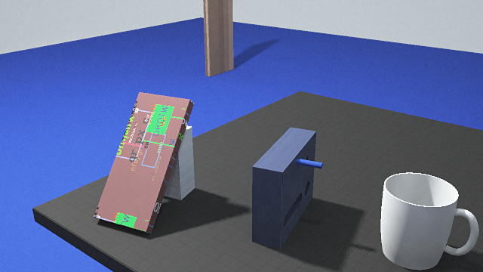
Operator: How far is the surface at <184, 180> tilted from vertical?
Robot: 0°
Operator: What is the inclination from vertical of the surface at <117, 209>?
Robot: 42°
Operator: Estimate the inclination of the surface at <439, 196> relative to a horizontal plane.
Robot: 89°
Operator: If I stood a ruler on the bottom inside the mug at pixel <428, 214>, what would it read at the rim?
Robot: 0.103 meters
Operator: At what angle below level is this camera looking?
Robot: 23°
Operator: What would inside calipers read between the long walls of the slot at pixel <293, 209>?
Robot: 0.022 meters
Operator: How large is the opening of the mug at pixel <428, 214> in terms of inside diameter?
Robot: 0.096 meters
